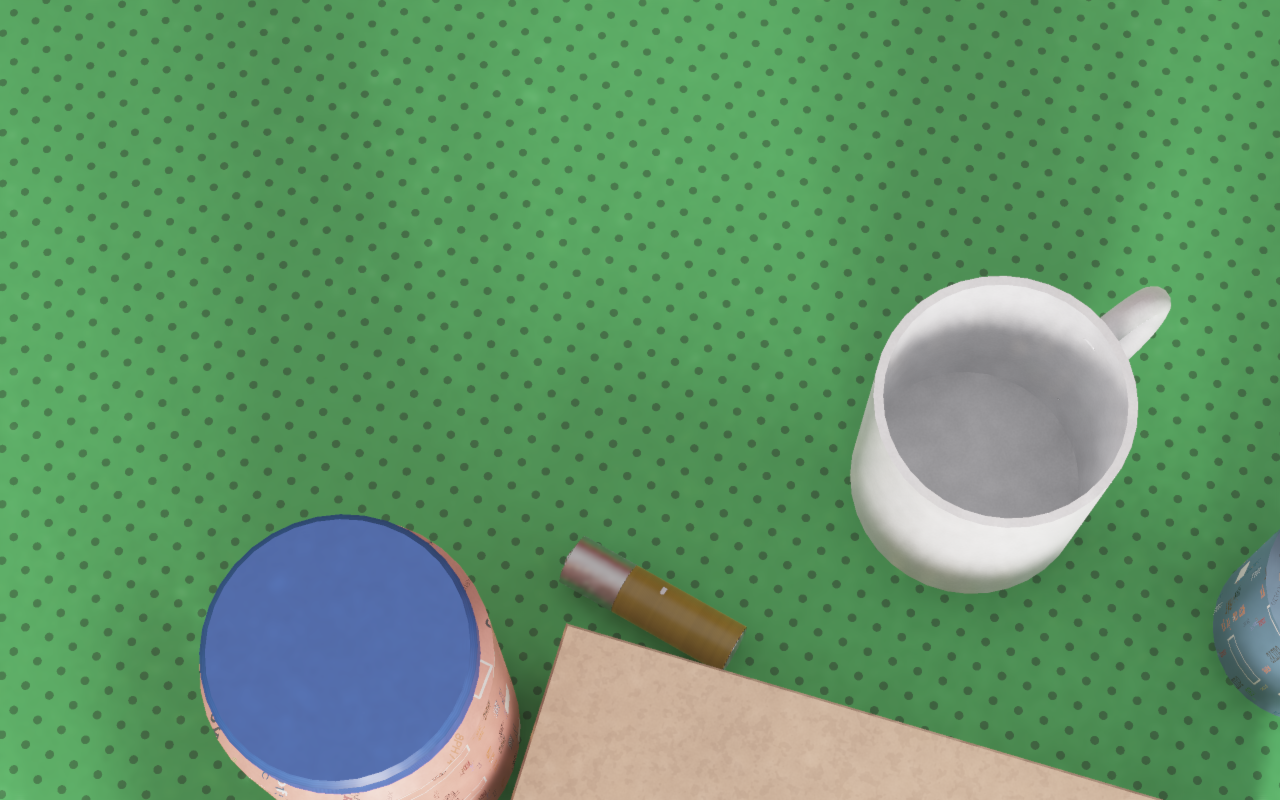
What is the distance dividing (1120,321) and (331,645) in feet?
0.911

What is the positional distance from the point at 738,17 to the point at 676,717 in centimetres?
28.6

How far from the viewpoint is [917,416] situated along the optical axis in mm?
814

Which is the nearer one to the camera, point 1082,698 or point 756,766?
point 756,766

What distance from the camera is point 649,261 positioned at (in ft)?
2.745

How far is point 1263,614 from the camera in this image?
725 millimetres

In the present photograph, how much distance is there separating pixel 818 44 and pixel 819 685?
0.800 ft

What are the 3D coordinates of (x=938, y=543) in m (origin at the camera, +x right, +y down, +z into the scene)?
(0.097, 0.047, 0.746)

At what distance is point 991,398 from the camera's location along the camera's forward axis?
2.675 ft

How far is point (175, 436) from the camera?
81.9 cm

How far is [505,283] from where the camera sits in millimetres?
835

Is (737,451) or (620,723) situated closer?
(620,723)

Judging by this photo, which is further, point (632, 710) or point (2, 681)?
point (2, 681)

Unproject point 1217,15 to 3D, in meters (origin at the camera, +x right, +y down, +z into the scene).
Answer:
(0.218, -0.145, 0.864)

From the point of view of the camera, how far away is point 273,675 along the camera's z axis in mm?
640

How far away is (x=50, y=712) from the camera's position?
0.789 meters

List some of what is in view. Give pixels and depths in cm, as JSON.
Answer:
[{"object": "battery", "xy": [652, 603], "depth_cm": 78.0}, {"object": "mug", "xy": [996, 428], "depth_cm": 81.2}]

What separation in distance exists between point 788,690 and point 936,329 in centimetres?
13.3
